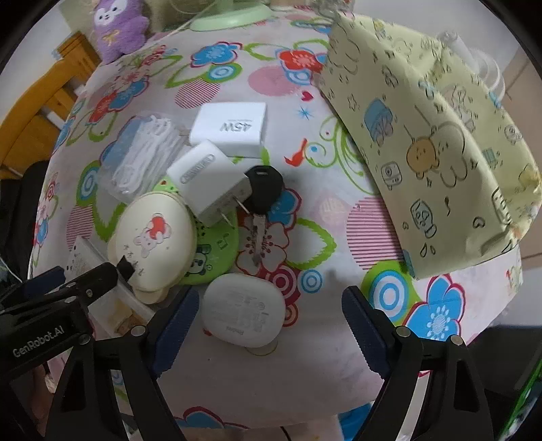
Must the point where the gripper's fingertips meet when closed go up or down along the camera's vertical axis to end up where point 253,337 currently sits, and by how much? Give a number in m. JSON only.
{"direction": "down", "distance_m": 0.029}

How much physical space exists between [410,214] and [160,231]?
0.170 metres

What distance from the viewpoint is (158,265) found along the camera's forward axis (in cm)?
12.7

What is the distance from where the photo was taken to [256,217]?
14.8 centimetres

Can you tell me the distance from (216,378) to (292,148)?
0.193 meters

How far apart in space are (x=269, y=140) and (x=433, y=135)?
0.129 m

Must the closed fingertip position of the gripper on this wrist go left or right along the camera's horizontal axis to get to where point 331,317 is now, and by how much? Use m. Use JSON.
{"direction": "right", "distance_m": 0.042}

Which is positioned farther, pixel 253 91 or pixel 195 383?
pixel 253 91

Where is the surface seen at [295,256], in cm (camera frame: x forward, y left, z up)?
(14.4, -1.8, -1.7)

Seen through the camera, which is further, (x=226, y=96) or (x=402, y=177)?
(x=226, y=96)

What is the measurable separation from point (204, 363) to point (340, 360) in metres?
0.100

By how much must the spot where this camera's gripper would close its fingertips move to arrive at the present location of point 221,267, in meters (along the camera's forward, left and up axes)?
(0.007, 0.033, 0.013)

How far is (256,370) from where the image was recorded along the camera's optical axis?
12.5cm

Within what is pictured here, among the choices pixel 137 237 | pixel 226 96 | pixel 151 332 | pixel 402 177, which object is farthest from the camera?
pixel 226 96

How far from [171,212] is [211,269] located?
4.9 cm

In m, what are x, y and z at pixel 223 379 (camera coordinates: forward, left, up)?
(0.124, 0.034, -0.109)

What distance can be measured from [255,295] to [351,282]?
0.069 metres

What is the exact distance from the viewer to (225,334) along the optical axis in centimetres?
11.8

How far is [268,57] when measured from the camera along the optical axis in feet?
0.658

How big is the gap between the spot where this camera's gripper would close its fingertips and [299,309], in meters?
0.027

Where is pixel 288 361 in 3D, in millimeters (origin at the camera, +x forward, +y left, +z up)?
(127, -13, -91)

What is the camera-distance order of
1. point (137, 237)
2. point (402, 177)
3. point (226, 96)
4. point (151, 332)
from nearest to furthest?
point (151, 332) < point (402, 177) < point (137, 237) < point (226, 96)

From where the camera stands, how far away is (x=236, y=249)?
0.140 m

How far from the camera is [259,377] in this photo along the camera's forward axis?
12.4cm

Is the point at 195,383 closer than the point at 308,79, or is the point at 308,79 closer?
the point at 195,383

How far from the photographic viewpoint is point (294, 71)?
0.191 meters

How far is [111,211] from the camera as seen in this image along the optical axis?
0.157m
